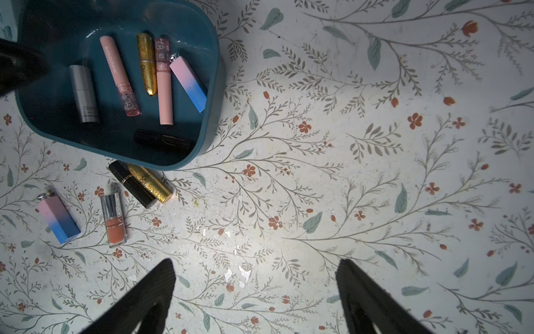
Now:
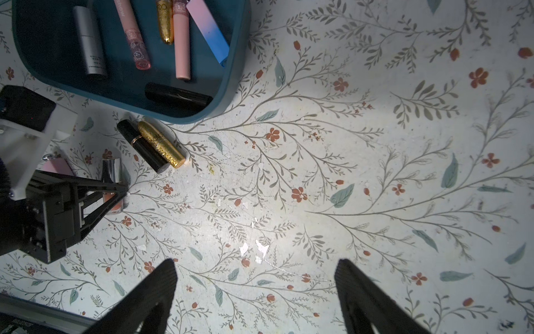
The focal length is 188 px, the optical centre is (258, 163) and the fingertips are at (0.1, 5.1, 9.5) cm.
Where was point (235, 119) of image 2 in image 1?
[215, 157]
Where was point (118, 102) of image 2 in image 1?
[107, 152]
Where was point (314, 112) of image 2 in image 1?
[284, 150]
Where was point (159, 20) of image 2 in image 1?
[144, 77]
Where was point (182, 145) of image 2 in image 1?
[169, 181]
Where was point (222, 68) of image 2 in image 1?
[201, 115]
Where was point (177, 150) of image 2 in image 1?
[164, 186]
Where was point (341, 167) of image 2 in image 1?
[310, 197]
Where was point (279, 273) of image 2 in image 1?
[261, 296]
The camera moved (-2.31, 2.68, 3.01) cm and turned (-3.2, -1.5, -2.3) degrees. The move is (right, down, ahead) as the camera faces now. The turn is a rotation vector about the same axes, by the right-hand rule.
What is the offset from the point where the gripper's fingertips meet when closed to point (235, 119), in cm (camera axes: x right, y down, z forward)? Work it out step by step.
Match in image 1: (215, 157)
Lens distortion: small, but non-square pixels can throw off triangulation
Depth by eye ≈ 23.5 cm
Right of the camera ≈ -3.0 cm
Down from the camera ≈ -5.2 cm
Offset = (right, down, depth) - fingertips = (-3.0, -5.2, 23.5) - (0.1, 5.1, 9.5) = (-3.1, -10.3, 14.0) cm
Between the fingers? no
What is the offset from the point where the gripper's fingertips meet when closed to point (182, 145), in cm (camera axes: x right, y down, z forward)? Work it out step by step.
Match in image 1: (169, 181)
Lens distortion: small, but non-square pixels can throw off triangulation
Depth by eye ≈ 25.2 cm
Right of the camera ≈ -10.3 cm
Down from the camera ≈ -2.3 cm
Offset = (right, down, depth) - fingertips = (-10.3, -2.3, 25.2) - (0.1, 5.1, 9.5) = (-10.4, -7.4, 15.7) cm
Between the fingers? no
